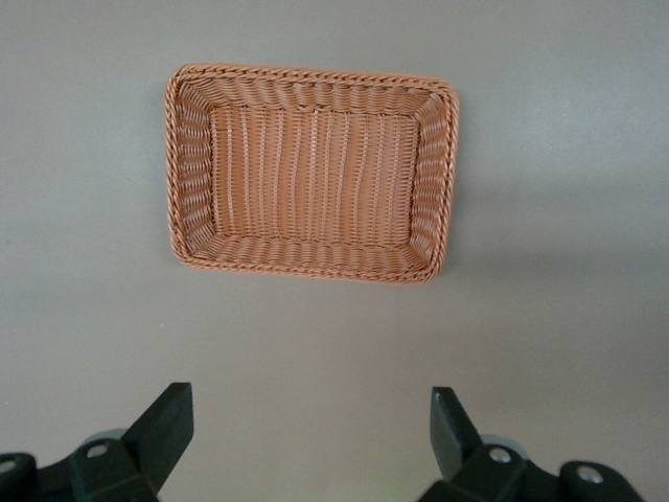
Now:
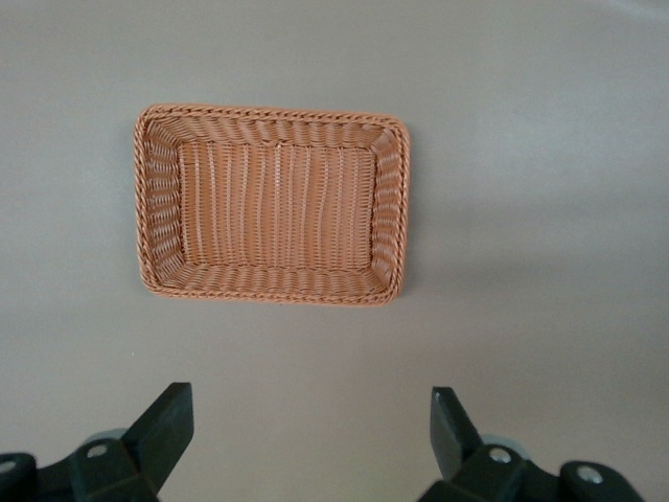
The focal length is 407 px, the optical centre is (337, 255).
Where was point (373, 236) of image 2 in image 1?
[413, 211]
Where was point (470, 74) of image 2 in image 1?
[527, 34]
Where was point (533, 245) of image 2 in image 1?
[585, 224]
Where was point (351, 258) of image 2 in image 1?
[389, 233]
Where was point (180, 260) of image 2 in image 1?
[211, 231]
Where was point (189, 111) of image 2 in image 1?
[223, 72]
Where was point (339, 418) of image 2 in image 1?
[369, 398]
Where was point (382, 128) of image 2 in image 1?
[429, 92]
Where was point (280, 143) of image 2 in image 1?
[317, 109]
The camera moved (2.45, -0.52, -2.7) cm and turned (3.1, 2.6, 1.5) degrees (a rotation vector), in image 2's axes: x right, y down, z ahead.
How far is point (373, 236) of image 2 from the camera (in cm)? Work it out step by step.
Same point in image 1: (413, 211)
Lens distortion: small
Corrected for the turn = (413, 211) rotated by (-3.1, -2.6, -1.5) degrees = (393, 232)
Parallax in x = 393 − 373 = 20 px
Pixels from centre = 393 − 337 = 56 px
Depth = (focal length × move right − pixels from centre × move ahead) / parallax = (407 × 2.45 − 56 × (-2.7)) / 20 = (997.15 − (-151.2)) / 20 = 1148.35 / 20 = 57.4 cm
